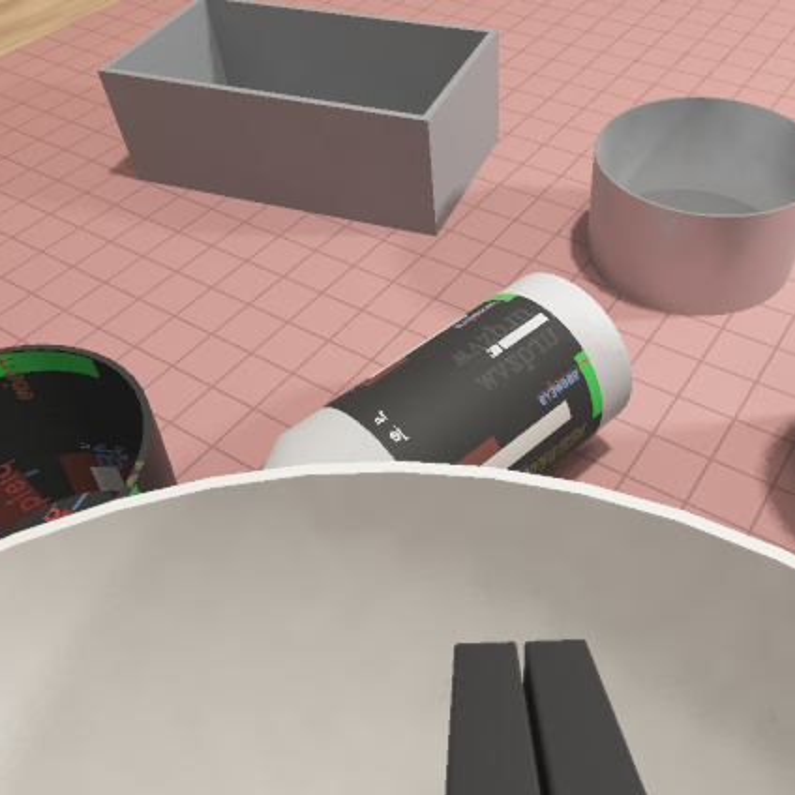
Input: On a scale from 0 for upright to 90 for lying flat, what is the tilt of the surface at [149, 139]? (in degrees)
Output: 0 degrees
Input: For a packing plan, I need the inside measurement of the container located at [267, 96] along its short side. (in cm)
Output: 8.4 cm
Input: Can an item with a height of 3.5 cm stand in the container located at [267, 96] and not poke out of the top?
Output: yep
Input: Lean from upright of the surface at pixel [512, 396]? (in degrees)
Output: 52 degrees
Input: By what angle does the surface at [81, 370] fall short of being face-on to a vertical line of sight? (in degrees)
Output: 86 degrees
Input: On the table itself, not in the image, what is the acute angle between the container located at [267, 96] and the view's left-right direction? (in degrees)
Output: 23 degrees
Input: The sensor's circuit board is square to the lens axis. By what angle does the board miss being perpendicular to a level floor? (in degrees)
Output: 46 degrees
